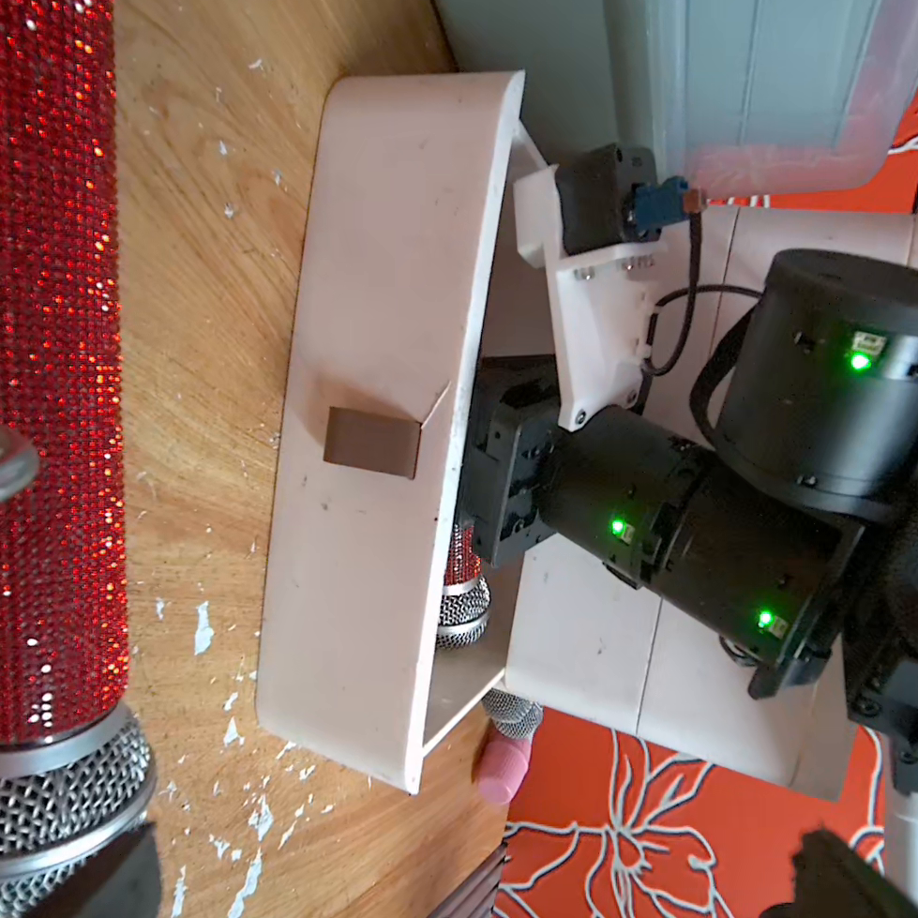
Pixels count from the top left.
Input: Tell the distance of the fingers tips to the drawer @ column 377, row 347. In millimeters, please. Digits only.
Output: 184
